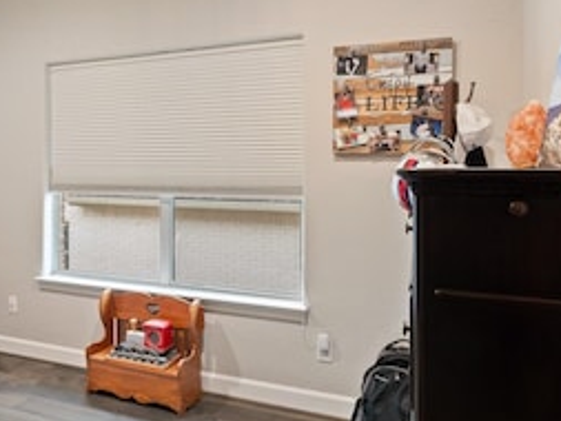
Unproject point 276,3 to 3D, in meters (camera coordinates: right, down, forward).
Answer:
(-0.05, -1.14, 2.94)

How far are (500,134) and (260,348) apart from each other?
5.37 feet

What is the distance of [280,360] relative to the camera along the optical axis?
121 inches

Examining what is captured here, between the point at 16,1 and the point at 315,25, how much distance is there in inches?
82.3

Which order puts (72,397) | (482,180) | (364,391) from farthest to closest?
(72,397) → (364,391) → (482,180)

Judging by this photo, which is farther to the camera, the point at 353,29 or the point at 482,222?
the point at 353,29

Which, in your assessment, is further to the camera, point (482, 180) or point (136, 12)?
point (136, 12)

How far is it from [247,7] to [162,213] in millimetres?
1306

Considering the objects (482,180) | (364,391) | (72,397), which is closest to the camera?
(482,180)

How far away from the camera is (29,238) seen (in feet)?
11.4

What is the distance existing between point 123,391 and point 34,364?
2.86 feet

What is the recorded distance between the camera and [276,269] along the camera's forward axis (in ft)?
10.3

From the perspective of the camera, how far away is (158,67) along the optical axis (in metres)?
3.19

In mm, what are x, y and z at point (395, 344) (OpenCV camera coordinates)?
(473, 581, 2571)

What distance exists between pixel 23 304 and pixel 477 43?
314 centimetres

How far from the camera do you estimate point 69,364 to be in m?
3.45

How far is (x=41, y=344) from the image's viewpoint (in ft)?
11.5

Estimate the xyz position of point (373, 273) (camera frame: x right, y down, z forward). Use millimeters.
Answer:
(433, 307, 2893)

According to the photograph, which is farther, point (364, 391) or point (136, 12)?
point (136, 12)

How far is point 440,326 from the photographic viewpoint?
1.14 metres

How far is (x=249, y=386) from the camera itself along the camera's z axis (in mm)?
3105

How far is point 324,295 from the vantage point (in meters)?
2.98

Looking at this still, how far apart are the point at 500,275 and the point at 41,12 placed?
10.9ft
